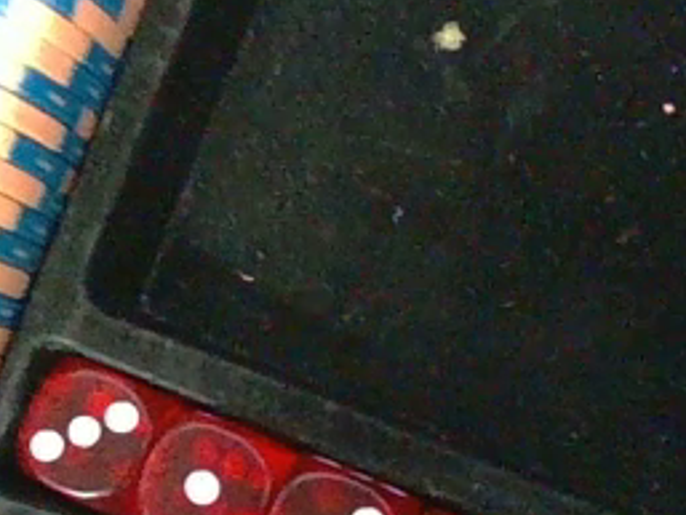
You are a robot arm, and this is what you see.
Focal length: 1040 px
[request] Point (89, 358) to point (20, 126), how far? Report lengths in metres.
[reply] 0.028 metres or so.
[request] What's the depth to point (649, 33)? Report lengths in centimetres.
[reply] About 13.9 centimetres.
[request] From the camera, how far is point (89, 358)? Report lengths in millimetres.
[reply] The depth is 123 millimetres.
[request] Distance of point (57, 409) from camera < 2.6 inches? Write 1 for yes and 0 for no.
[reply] 0
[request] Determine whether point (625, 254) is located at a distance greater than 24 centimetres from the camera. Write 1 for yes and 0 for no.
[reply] 0
